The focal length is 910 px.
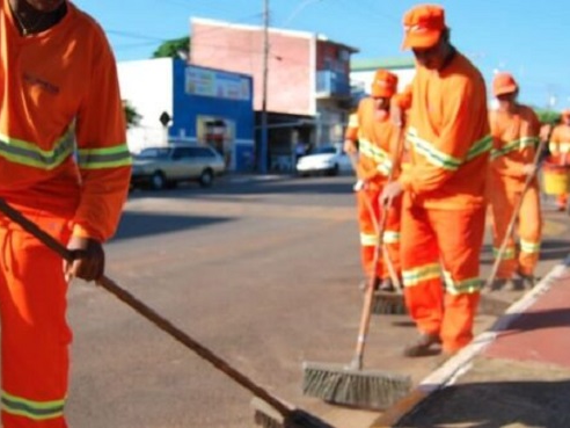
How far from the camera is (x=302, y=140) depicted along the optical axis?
50826 mm

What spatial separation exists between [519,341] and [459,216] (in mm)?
901

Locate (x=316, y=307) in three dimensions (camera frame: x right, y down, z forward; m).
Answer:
(0.25, 0.75, 7.34)

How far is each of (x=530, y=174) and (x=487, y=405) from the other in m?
4.37

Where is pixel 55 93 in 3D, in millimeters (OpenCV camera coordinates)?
(-709, -372, 2784)

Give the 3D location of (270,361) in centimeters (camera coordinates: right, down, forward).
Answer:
(-9, 89, 556)

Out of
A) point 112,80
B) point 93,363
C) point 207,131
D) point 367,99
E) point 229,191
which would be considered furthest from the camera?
point 207,131

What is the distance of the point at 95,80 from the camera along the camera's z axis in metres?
2.90

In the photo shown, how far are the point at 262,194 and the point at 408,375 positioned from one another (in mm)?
19130

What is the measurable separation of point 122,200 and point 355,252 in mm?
8172

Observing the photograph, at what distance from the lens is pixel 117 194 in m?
2.94

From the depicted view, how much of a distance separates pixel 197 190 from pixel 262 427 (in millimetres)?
22239

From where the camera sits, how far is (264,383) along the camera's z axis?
16.6ft

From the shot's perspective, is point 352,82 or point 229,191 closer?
point 229,191

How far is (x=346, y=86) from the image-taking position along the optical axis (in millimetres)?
54255

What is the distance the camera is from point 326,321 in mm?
6803

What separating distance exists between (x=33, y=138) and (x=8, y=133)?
0.07 metres

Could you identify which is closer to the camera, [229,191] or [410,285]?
[410,285]

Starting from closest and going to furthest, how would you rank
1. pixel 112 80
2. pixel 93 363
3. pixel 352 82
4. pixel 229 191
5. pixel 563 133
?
pixel 112 80 < pixel 93 363 < pixel 563 133 < pixel 229 191 < pixel 352 82

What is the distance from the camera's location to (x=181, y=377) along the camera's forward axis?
5.09m

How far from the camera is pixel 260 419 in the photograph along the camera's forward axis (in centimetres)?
400

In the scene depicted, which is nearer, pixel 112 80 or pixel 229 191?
pixel 112 80

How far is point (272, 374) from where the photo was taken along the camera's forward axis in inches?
207
